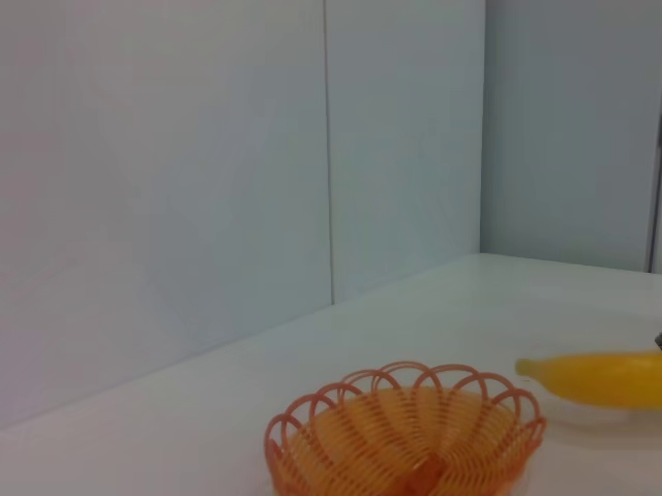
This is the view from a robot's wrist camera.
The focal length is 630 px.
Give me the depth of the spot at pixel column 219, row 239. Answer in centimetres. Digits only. 58.6
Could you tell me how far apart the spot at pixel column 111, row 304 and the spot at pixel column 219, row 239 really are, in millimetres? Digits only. 118
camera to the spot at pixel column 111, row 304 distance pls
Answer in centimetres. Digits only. 51.3
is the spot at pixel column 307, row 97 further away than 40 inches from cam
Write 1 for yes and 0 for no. 0
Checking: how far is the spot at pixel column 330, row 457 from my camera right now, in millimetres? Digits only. 365
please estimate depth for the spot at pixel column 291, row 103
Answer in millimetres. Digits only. 629
